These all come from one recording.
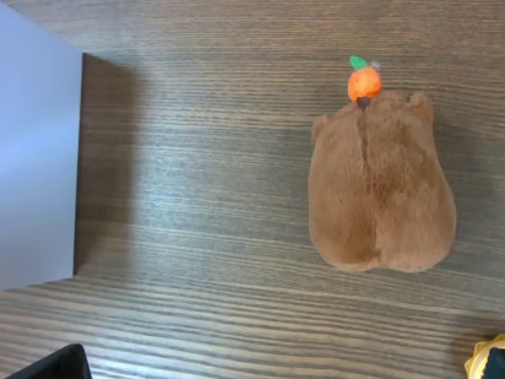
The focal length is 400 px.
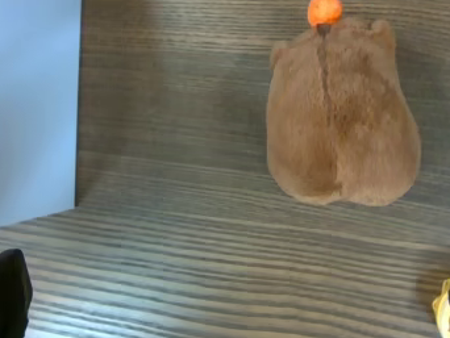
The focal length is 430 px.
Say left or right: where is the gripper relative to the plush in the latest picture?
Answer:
left
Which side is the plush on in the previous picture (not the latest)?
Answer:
right
